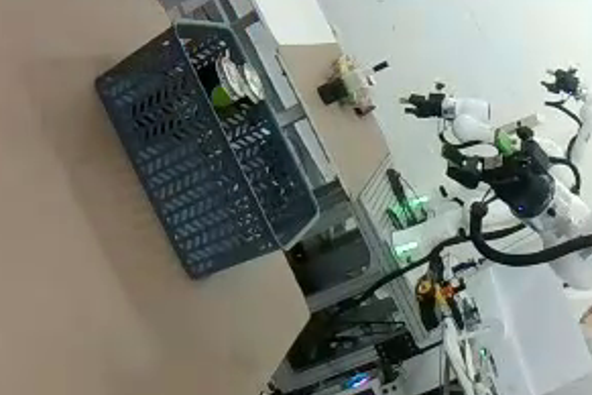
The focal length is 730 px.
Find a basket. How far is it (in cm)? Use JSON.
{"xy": [224, 182], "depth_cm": 83.3}
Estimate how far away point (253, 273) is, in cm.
107.3
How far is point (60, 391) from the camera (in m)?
0.604
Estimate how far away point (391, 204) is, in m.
2.990
